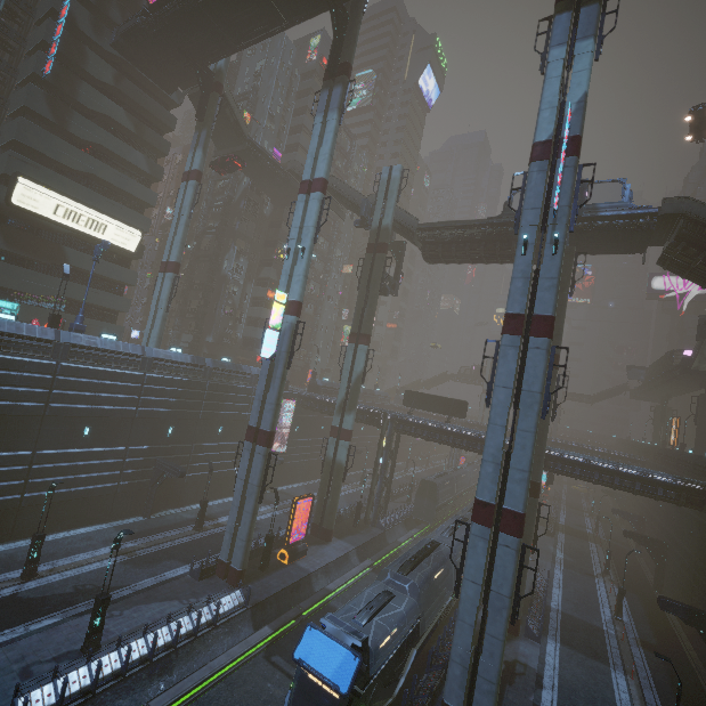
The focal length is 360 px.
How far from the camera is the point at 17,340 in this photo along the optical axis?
2294 centimetres

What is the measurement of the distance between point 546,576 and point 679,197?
33642 millimetres

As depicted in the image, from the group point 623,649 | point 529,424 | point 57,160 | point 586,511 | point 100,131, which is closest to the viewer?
point 529,424

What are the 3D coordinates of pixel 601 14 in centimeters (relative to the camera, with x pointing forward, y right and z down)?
(1842, 1254, -1706)

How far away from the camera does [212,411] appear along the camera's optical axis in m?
35.7

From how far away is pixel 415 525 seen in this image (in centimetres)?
4416

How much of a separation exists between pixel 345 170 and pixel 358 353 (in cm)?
4753

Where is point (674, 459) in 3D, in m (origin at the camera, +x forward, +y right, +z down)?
(40.48, 35.54, 11.72)

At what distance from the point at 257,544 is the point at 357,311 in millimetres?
21425

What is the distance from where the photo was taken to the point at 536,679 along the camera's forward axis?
20.8 metres

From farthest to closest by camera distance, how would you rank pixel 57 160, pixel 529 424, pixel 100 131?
pixel 100 131, pixel 57 160, pixel 529 424

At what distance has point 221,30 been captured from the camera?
100 feet

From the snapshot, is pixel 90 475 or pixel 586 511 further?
pixel 586 511

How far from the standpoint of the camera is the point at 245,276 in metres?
53.1

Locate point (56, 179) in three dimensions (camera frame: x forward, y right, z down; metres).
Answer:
(32.40, -26.42, -15.45)

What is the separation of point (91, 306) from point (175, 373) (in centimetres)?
1362

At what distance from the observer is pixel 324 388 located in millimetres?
51927

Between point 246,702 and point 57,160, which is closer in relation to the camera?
point 246,702

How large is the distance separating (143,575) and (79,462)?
959cm

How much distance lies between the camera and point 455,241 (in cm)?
3390

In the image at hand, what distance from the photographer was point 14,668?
15.2m

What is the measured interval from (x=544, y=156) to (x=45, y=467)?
35639 millimetres

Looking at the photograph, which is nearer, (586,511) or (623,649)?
(623,649)
